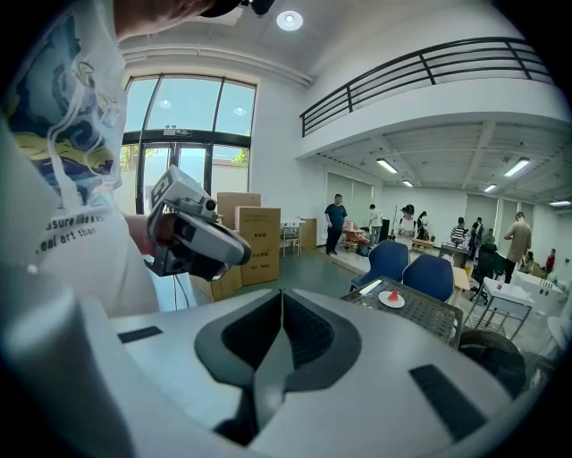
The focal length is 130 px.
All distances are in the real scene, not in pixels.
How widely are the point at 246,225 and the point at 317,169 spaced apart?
3.11 meters

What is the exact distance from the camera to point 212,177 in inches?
110.76

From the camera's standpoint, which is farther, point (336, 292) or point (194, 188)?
point (336, 292)

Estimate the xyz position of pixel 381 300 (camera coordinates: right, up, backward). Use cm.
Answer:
(52.9, -41.0, -59.9)

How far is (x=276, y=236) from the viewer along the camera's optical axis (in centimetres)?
186.1

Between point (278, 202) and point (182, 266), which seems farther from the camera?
point (278, 202)

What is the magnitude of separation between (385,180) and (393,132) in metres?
4.33

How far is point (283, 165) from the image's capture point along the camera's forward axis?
3.32m

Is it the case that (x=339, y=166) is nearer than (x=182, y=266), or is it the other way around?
(x=182, y=266)

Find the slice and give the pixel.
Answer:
[392,294]

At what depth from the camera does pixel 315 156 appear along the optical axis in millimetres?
3689

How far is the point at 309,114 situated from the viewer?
9.669 ft

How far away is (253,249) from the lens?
173.1cm

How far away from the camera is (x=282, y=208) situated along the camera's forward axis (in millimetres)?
3528

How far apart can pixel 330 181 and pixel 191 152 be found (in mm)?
3959

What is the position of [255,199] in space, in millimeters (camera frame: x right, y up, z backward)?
(-510, 453, -2252)

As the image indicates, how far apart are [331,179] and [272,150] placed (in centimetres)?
214.6

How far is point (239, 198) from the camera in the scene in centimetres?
212.2
